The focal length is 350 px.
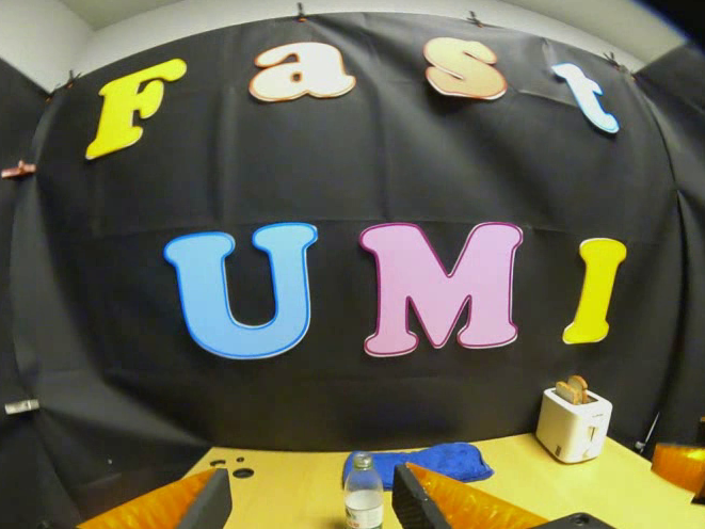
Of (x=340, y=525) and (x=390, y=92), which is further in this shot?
(x=390, y=92)

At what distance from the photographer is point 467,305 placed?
2.345 ft

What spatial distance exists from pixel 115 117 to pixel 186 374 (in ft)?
2.827

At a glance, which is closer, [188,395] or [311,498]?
[311,498]

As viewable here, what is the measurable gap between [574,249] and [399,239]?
0.454 meters

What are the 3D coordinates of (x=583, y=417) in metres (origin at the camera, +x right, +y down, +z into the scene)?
(0.557, 0.362, 0.582)

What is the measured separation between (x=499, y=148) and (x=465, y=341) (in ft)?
1.703

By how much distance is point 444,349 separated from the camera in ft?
2.352

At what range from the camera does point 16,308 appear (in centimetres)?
57.1

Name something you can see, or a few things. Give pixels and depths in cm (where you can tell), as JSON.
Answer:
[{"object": "white toaster", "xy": [572, 421], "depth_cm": 59.6}, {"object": "folded blue cloth", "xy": [421, 462]}]

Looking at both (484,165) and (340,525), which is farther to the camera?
(484,165)

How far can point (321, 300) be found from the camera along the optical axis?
714mm

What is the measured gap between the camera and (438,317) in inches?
27.86

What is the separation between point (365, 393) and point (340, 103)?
763mm

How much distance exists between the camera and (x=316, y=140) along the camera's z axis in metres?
0.728

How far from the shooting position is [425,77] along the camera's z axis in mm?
731

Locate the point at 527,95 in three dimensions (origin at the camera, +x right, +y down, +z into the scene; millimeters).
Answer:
(482, -535, 728)

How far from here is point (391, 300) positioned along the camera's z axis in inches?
27.85
